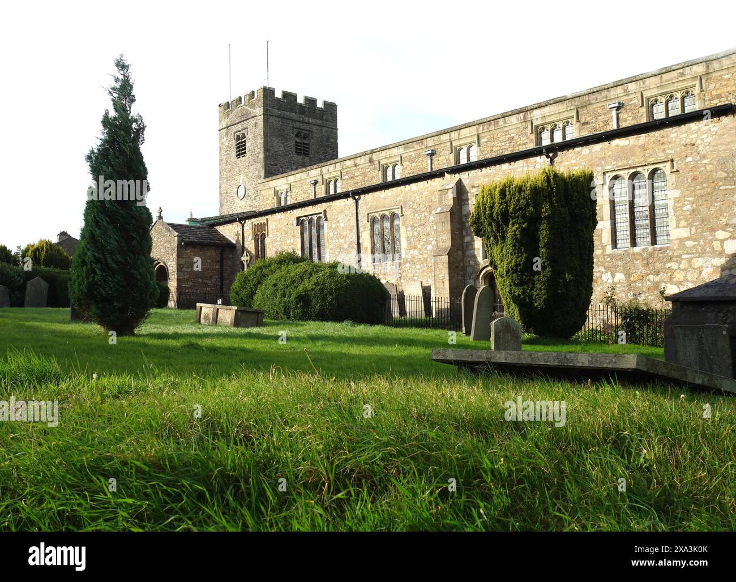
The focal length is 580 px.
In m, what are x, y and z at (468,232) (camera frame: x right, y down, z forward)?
(3.76, -2.19, 21.80)

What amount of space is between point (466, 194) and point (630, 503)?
19313 mm

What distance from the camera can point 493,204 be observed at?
15891 millimetres

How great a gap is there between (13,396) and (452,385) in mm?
4260

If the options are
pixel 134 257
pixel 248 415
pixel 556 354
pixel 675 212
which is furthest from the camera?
pixel 675 212

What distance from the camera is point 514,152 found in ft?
66.1

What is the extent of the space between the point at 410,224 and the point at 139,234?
1268 cm

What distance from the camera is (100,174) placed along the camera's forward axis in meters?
13.4

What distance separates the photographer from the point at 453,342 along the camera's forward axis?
13.8 metres

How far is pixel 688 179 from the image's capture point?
16.2 meters

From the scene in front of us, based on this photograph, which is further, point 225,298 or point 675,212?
point 225,298

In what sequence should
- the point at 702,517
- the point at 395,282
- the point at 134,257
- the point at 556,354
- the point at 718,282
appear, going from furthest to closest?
the point at 395,282 → the point at 134,257 → the point at 718,282 → the point at 556,354 → the point at 702,517

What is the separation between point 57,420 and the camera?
4.68m

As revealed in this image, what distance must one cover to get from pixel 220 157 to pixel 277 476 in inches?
1704

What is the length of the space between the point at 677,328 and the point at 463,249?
1438 cm

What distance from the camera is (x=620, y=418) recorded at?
4.59 m

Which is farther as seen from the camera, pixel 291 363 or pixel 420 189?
pixel 420 189

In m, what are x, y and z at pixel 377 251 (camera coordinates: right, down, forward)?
(0.44, -1.73, 25.67)

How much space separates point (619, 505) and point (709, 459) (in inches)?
36.1

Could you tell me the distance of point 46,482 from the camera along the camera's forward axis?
3668 millimetres

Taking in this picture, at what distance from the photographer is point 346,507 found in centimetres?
339

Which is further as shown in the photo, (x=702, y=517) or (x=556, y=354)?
(x=556, y=354)

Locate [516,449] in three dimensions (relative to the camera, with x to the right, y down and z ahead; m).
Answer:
(1.01, 1.08, 3.96)
